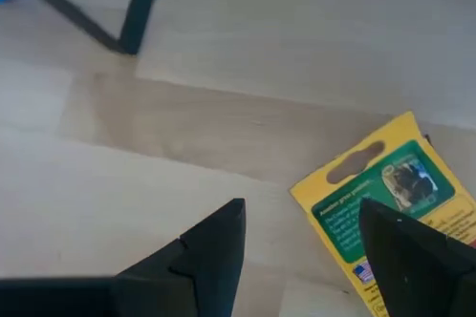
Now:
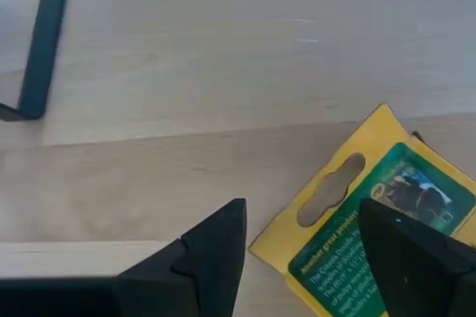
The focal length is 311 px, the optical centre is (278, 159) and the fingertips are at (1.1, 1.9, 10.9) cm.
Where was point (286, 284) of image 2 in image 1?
[308, 219]
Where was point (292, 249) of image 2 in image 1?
[317, 196]
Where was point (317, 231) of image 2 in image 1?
[338, 188]
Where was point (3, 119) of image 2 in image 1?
[108, 47]
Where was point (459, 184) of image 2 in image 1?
[446, 179]
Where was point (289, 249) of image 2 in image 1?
[315, 196]
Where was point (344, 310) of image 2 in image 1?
[343, 244]
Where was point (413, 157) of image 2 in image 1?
[420, 152]
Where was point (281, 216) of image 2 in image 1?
[315, 173]
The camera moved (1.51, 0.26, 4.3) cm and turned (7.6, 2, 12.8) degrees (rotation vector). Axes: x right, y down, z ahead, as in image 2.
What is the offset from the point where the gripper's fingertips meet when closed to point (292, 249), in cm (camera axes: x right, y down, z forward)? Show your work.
In image 1: (317, 196)
Lens distortion: small
Corrected for the turn = (317, 196) rotated by (-7.6, -2, -12.8) degrees = (319, 230)
Parallax in x = 319 - 292 = 27 px
Pixels from centre = 319 - 278 = 41 px
Depth = (focal length * move right - pixels from centre * move ahead) / parallax = (311 * 1.51 - 41 * 4.3) / 27 = (469.61 - 176.3) / 27 = 293.31 / 27 = 10.9 cm
Right of the camera = (x - centre x) * depth / focal length = (292 - 278) * 10.9 / 311 = 0.5 cm
Down from the camera = (y - centre y) * depth / focal length = (249 - 159) * 10.9 / 311 = 3.2 cm
Offset = (right, down, depth) - fingertips = (0.5, 3.2, 10.9) - (1.1, 1.9, 10.9) = (-0.6, 1.3, 0.0) cm
Between the fingers? maybe
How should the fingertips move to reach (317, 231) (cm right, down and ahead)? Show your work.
In image 1: (338, 188)
Lens distortion: small
Corrected for the turn = (338, 188) rotated by (-7.6, -2, -12.8) degrees = (337, 217)
Parallax in x = 337 - 317 = 20 px
Pixels from centre = 337 - 278 = 59 px
Depth = (focal length * move right - pixels from centre * move ahead) / parallax = (311 * 1.51 - 59 * 4.3) / 20 = (469.61 - 253.7) / 20 = 215.91 / 20 = 10.8 cm
Right of the camera = (x - centre x) * depth / focal length = (317 - 278) * 10.8 / 311 = 1.4 cm
Down from the camera = (y - centre y) * depth / focal length = (231 - 159) * 10.8 / 311 = 2.5 cm
Offset = (right, down, depth) - fingertips = (1.4, 2.5, 10.8) - (1.1, 1.9, 10.9) = (0.3, 0.6, -0.1) cm
Between the fingers? yes
